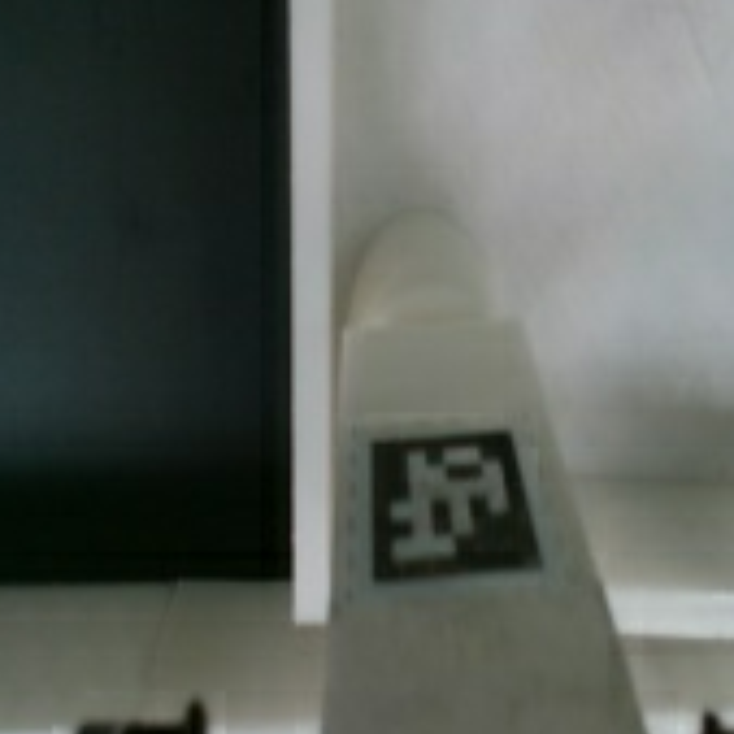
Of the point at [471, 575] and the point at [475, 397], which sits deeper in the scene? the point at [475, 397]
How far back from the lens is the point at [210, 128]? 14.3 centimeters
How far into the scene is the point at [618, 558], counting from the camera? 14.5 centimeters
